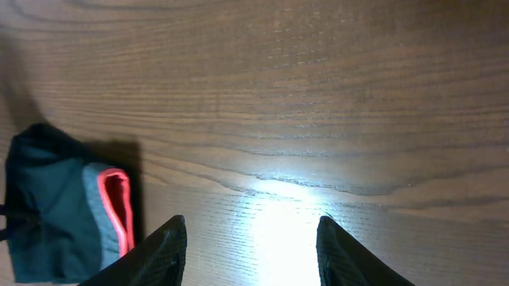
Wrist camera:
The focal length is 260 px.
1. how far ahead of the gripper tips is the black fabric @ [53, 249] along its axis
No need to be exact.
0.20m
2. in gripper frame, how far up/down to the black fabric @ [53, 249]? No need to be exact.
down: 0.23m
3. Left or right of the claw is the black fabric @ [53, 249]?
left
